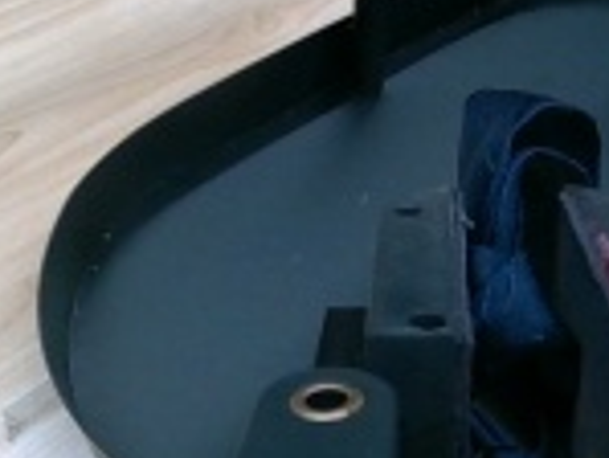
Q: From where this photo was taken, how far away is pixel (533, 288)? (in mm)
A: around 107 millimeters
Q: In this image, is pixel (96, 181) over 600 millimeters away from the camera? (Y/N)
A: N
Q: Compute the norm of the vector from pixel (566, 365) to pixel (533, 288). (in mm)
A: around 15 millimeters
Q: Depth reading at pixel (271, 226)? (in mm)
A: around 297 millimeters
